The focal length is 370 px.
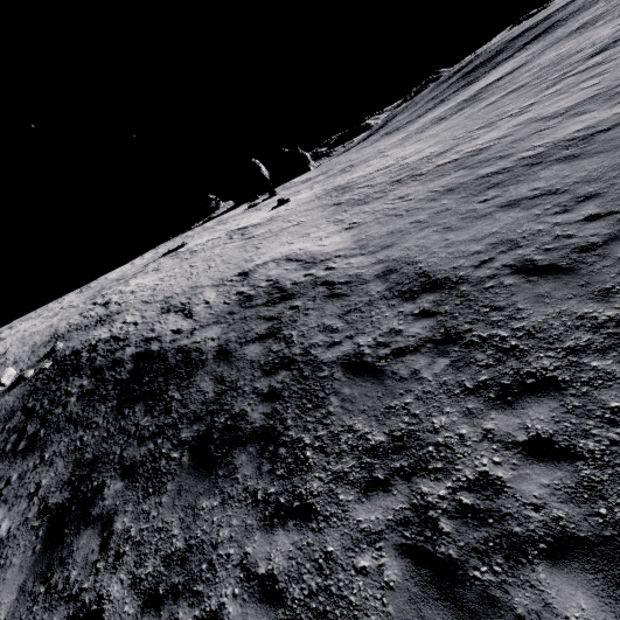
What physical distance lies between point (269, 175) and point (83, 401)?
2624 inches

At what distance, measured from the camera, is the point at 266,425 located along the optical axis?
27.1 ft

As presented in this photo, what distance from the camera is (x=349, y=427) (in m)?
6.91

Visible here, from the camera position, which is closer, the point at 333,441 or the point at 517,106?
the point at 333,441

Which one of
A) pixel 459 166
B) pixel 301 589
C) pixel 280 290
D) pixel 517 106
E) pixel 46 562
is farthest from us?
pixel 517 106

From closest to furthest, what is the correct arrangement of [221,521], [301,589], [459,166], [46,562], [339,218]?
[301,589] < [221,521] < [46,562] < [459,166] < [339,218]

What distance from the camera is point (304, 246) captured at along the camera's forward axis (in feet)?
58.4

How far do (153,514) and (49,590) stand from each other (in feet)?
7.72

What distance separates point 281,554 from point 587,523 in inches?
155

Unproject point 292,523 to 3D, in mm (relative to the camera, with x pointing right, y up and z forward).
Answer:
(-267, -3290, 5918)

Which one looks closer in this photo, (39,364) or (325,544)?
(325,544)

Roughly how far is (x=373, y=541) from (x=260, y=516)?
2.19 meters

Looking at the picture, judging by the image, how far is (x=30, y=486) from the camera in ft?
36.9

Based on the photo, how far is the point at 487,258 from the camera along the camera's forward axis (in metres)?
8.83

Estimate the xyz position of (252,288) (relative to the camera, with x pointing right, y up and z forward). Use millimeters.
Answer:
(-2449, 941, 16077)

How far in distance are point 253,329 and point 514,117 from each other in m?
18.2

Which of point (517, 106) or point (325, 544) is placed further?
point (517, 106)

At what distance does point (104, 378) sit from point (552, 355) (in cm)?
1534

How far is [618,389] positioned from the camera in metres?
4.72

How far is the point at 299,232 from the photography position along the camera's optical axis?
20.8 meters

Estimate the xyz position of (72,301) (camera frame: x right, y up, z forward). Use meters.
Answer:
(-21.69, 0.84, 34.67)

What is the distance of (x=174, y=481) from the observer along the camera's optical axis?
843 centimetres

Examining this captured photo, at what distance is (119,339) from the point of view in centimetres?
1797
